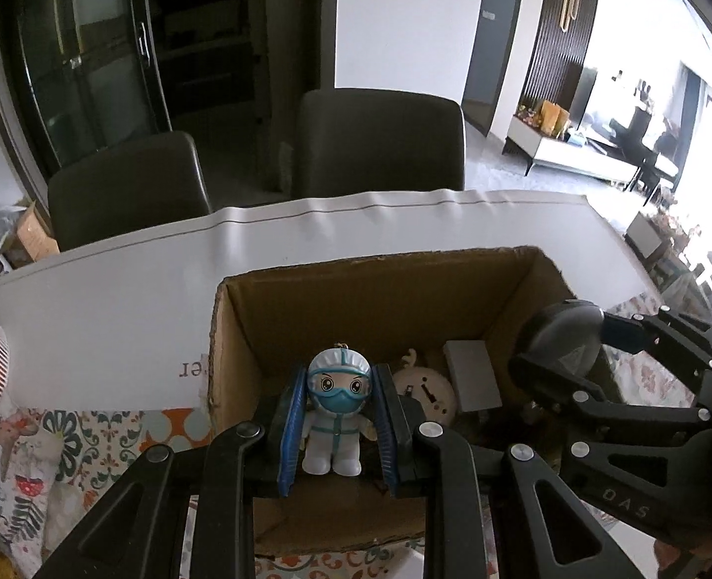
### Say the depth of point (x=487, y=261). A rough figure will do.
That's 197 mm.

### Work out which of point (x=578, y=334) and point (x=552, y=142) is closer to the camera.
Point (x=578, y=334) is closer to the camera.

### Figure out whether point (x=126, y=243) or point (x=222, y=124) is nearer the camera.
Pretty sure it's point (x=126, y=243).

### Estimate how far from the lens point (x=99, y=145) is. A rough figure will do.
Roughly 925 mm.

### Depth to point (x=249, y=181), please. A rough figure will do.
It's about 1649 mm away.

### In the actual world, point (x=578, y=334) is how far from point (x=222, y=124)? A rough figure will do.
Straight line: 2865 mm.

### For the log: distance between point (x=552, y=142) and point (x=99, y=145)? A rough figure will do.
It's about 2937 mm.

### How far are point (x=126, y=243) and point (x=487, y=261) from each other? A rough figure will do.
Looks like 493 mm.

